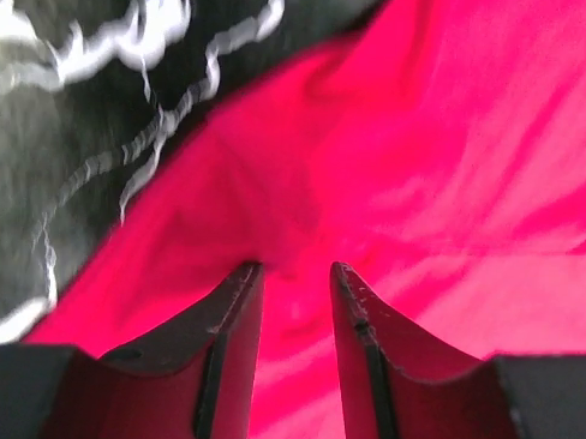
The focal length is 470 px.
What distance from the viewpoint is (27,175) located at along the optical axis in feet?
0.383

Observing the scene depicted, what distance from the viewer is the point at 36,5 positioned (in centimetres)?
10.2

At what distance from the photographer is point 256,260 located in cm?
14.4

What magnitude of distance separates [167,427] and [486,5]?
141mm

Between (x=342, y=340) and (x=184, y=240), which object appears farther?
(x=184, y=240)

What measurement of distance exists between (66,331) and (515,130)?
160mm

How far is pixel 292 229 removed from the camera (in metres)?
0.146

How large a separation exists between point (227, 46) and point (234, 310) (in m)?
0.067

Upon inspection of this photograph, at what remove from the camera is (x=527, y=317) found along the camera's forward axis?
8.29 inches

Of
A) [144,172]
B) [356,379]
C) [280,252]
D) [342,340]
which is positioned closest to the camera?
[356,379]

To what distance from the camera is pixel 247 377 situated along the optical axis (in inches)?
4.34

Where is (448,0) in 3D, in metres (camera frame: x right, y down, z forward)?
(0.044, -0.063, 0.131)

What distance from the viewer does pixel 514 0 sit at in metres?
0.140

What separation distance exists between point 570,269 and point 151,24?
200 millimetres

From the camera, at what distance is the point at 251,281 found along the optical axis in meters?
0.123

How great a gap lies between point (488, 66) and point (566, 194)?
0.239 feet

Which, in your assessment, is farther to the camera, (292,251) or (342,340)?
(292,251)

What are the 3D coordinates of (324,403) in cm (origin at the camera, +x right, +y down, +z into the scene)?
(1.3, 7.4, 18.9)

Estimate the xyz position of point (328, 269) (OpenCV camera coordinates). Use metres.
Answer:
(0.012, 0.017, 0.159)

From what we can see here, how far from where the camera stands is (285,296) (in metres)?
0.160

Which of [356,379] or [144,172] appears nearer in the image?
[356,379]

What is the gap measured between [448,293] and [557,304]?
67 mm

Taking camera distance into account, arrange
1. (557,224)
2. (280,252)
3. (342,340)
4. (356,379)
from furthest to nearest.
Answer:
1. (557,224)
2. (280,252)
3. (342,340)
4. (356,379)
